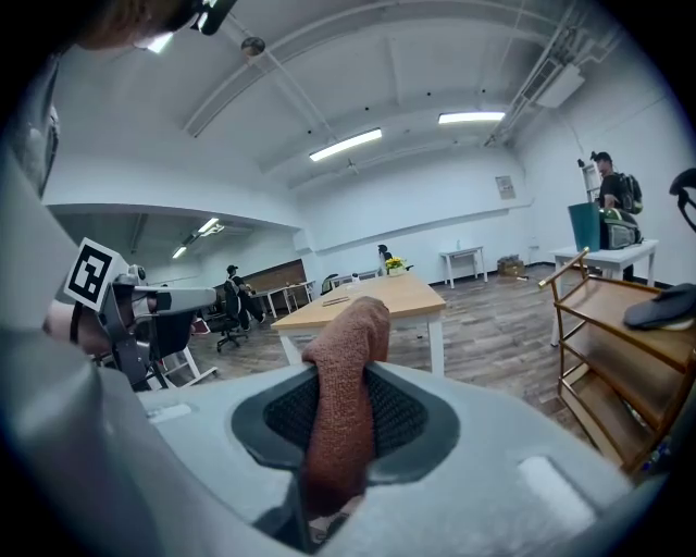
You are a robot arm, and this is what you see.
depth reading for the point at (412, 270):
3.68 m
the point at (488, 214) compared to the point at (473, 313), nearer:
The point at (473, 313)
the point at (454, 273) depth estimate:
3.42 m
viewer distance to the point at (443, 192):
3.09 m
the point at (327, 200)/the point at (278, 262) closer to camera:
The point at (327, 200)
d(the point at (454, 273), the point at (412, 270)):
0.98 m
